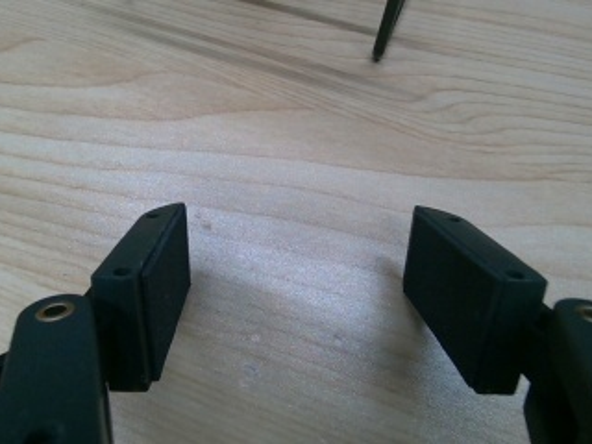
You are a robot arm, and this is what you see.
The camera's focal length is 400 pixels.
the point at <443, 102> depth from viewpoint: 144 mm
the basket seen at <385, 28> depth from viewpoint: 139 mm
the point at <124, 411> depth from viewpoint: 90 mm
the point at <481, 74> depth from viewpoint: 153 mm
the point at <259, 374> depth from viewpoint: 96 mm
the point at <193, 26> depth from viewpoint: 156 mm
